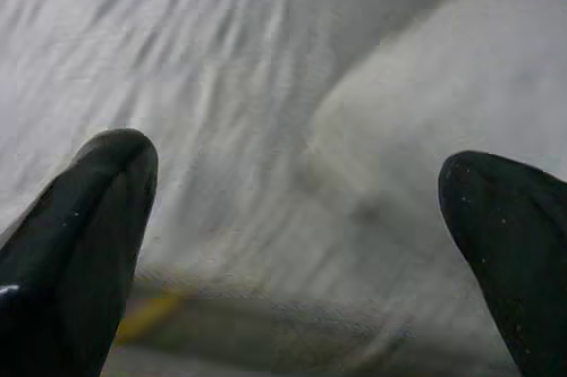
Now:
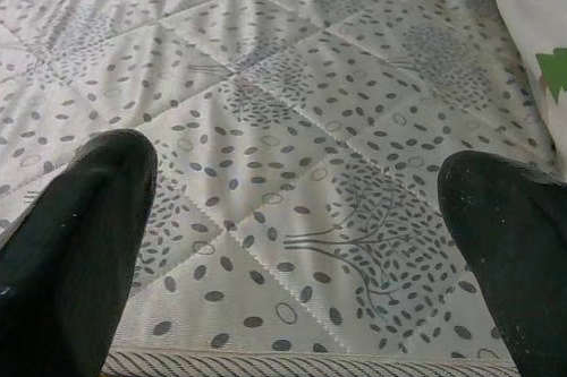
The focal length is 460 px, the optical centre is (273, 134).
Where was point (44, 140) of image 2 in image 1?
hidden
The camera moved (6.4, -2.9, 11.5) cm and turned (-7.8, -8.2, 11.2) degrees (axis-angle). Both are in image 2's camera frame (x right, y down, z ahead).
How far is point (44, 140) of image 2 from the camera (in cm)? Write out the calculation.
Same point in image 1: hidden, so can't triangulate
Estimated depth ≈ 29.3 cm
